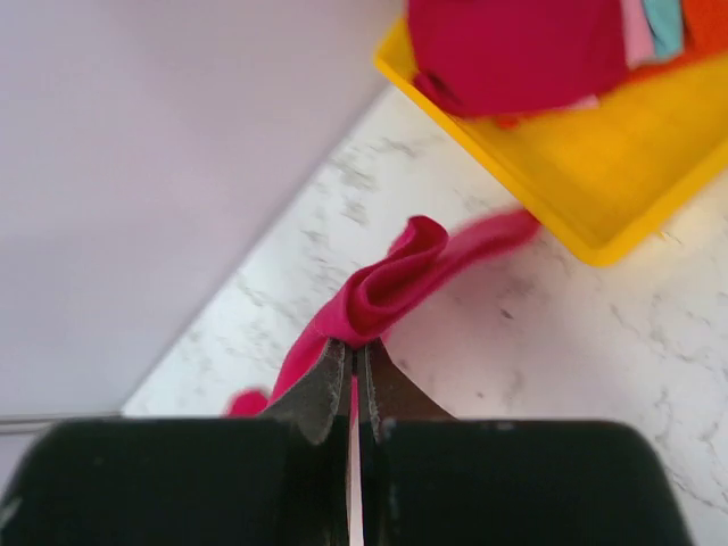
Q: I'm checking: point (256,438) further than 0.9 inches from the camera? (Y/N)
A: Y.
Q: Camera-wise, point (605,142) or point (173,56), which is closer?
A: point (605,142)
Q: Report the depth value at point (315,498). Use inches. Digits only.
A: 2.1
Q: What's the range from the camera to point (466,441) in inches? Digits only.
A: 1.3
